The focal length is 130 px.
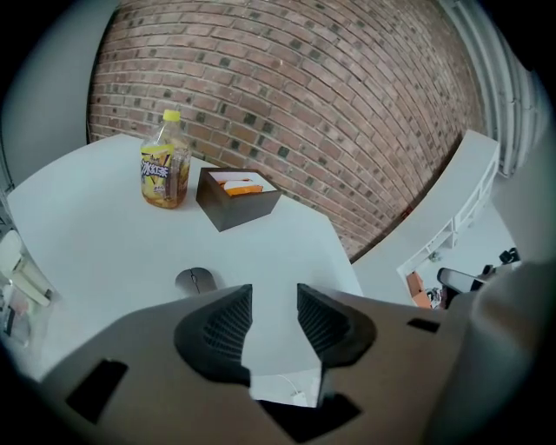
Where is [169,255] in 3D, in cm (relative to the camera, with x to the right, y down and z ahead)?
(-19.0, 6.0, 19.2)

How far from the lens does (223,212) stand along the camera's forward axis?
254 millimetres

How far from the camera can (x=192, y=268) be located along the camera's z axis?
0.200m

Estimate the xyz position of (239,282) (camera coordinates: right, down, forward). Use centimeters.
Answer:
(-7.0, 11.2, 22.7)

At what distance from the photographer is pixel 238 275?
0.769ft

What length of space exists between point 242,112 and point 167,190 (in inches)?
16.27

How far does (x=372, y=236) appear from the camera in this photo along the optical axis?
2.999ft

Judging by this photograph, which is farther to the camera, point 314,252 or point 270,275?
point 314,252

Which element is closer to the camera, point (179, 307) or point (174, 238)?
point (179, 307)

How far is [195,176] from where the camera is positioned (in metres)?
0.386

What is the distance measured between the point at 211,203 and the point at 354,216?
2.674 ft

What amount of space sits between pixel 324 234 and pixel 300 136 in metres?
0.421

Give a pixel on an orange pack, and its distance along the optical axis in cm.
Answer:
[246,189], 32.1 cm

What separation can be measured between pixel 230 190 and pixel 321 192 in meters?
0.499

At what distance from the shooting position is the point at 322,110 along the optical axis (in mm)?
409

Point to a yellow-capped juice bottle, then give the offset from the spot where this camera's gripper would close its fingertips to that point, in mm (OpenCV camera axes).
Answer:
(166, 169), offset (-209, -149, 78)

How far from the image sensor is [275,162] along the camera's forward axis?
0.543 m

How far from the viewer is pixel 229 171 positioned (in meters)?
0.332

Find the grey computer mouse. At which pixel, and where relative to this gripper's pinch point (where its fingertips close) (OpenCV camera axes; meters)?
(195, 280), offset (-0.132, 0.035, 0.060)

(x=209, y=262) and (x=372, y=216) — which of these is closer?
(x=209, y=262)

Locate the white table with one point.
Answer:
[104,235]
